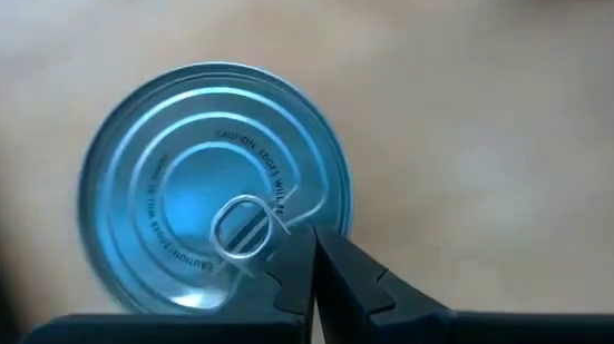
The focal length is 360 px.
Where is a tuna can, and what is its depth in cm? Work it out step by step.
Pixel: (216, 136)
Edges: (87, 251), (321, 115)
Apparent span = sqrt((321 - 87)^2 + (251 - 115)^2) = 271 px
True span ≈ 8.9 cm
Depth = focal length * true span / apparent span = 360 * 8.9 / 271 = 11.8 cm
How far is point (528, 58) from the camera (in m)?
0.126
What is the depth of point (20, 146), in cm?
14.2
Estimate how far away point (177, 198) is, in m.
0.118
